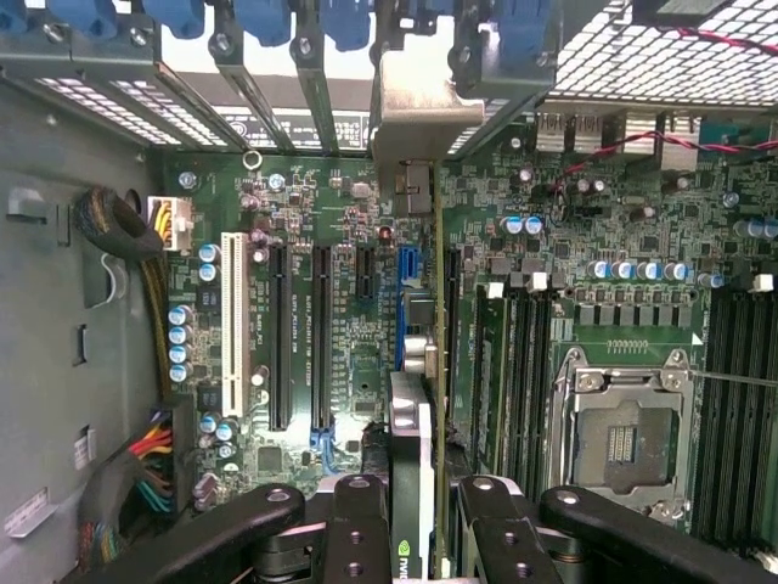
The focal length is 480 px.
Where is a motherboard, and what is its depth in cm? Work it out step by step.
Location: (587, 274)
Edges: (168, 300), (708, 335)
Size in the image = sqrt((708 - 168)**2 + (335 - 300)**2) = 541 px
Actual size ~ 27.5 cm
Depth = focal length * actual size / size in the image = 480 * 27.5 / 541 = 24.4 cm
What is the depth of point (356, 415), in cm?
24.1
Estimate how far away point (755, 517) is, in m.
0.257
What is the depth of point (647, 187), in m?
0.239
